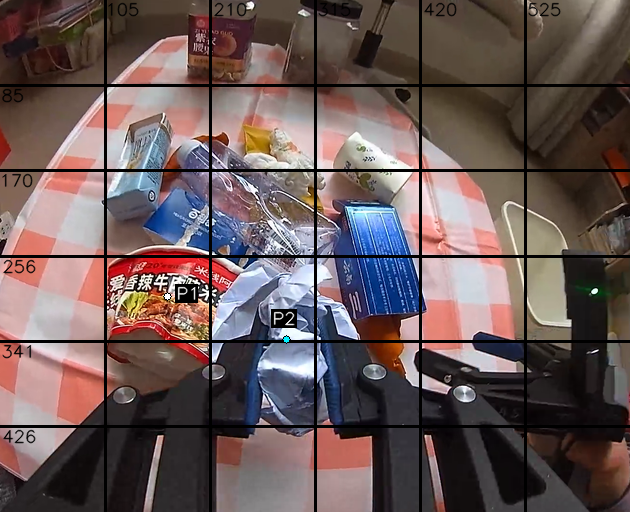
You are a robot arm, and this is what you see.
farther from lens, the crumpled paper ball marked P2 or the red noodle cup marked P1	The red noodle cup
